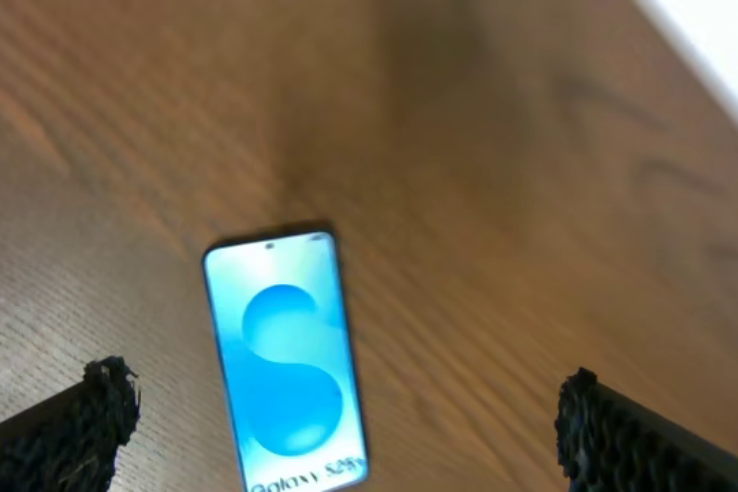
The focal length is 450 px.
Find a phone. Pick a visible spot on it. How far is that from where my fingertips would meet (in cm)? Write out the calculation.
Where the fingertips would meet: pixel (340, 403), depth ≈ 9.5 cm
Phone: pixel (274, 282), depth ≈ 25.2 cm
Ahead = object depth − fingertip depth = 25.2 − 9.5 = 15.7 cm
Right of the fingertips ≈ -3.9 cm
Down from the fingertips ≈ -1.3 cm
Total distance = √(ahead² + right² + down²) = √(15.7² + (-3.9)² + (-1.3)²) = 16.2 cm
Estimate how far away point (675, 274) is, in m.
0.352
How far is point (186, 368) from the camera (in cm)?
24.8
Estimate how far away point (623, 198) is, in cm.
33.3
